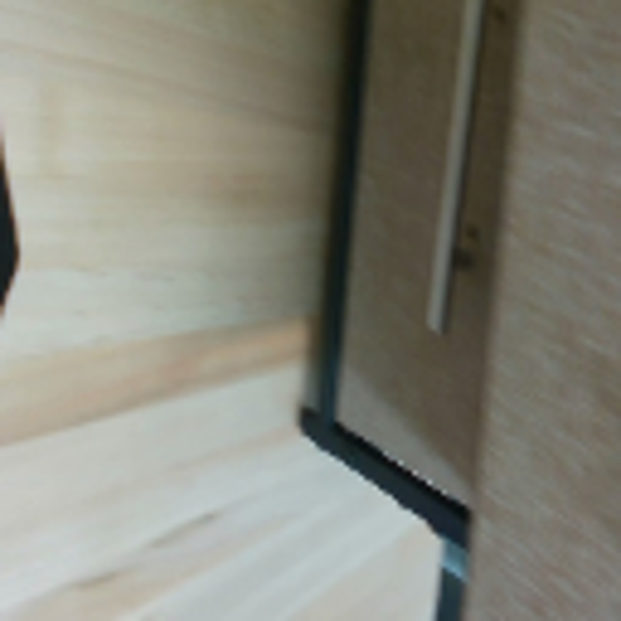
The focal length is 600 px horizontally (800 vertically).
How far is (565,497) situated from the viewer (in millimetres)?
381

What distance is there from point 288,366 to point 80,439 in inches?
7.29

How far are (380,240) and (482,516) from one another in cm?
17.8

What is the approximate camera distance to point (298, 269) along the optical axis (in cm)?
49.7

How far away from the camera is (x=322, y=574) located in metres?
0.595

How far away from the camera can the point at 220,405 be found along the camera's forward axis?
0.454 m

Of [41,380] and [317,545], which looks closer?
[41,380]

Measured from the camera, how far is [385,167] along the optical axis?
1.600 feet

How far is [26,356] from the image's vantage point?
0.336 m

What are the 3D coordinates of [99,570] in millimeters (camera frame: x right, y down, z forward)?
(-139, 128, 396)

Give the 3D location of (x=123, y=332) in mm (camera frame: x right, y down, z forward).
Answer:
(-119, 11, 381)

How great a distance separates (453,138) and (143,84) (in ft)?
0.729

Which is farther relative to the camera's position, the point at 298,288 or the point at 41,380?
the point at 298,288

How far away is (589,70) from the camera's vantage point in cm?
36.2

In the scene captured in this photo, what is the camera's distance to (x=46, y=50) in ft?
1.041

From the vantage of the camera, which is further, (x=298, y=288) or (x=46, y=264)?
(x=298, y=288)

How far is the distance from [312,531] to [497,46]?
0.355 m

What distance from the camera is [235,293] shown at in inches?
17.60

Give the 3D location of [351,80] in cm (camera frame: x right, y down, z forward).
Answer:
(3.4, -14.3, 50.2)

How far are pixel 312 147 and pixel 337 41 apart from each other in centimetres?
6.8

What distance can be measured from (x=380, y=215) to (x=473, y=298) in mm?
94
